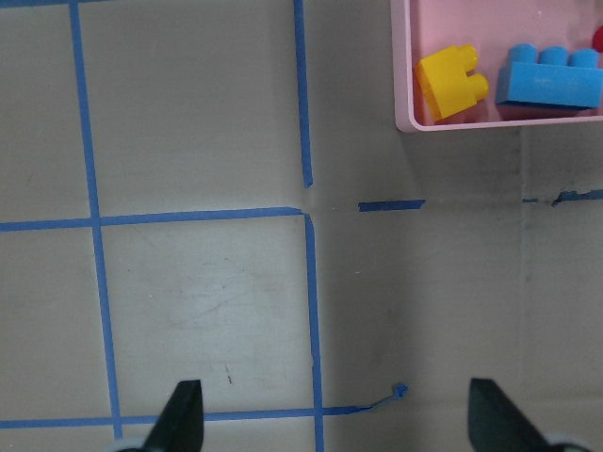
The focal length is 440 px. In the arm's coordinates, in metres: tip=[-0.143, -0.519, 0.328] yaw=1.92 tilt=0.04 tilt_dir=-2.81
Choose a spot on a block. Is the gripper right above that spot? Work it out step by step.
Block: at (558, 80)
Where the gripper would land: (317, 257)
Gap right in the image ≈ 0.243 m
Gap up in the image ≈ 0.177 m
Image right, in the arm's axes = (cos(yaw), sin(yaw)) = (cos(1.92), sin(1.92)) = (-0.342, 0.940)
Image up, in the arm's axes = (-sin(yaw), cos(yaw)) = (-0.940, -0.342)
Move = gap right · image right + gap up · image up = 0.243 · (-0.342, 0.940) + 0.177 · (-0.940, -0.342) = (-0.249, 0.168) m
Target = tip + move = (-0.143, -0.519) + (-0.249, 0.168) = (-0.392, -0.351) m
Length of the move = √((-0.249)² + 0.168²) = 0.300 m
Lined up (within 0.02 m)? 0.300 ≥ 0.02, so no
